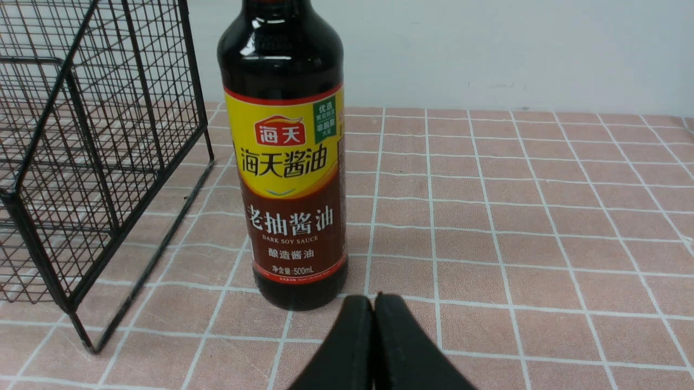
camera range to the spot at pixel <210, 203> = 0.43 meters
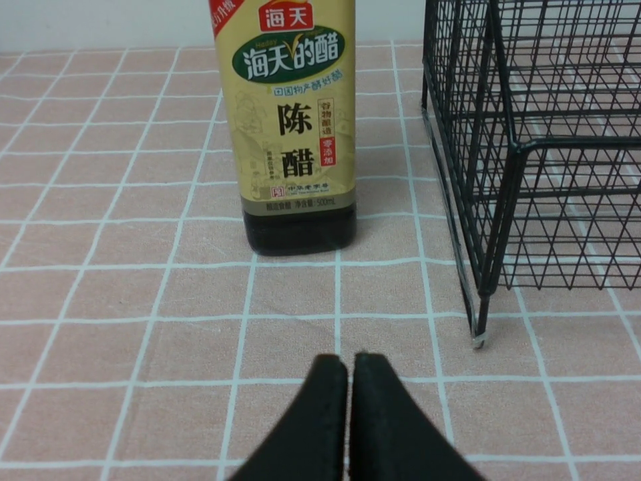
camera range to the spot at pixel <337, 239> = 0.35 meters
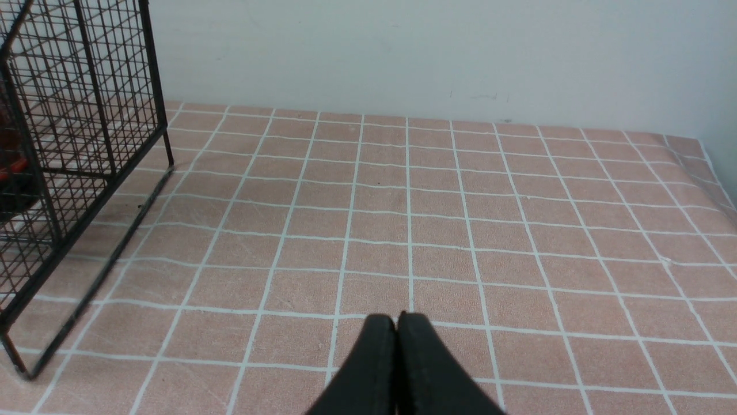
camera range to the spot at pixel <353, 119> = 0.58 meters
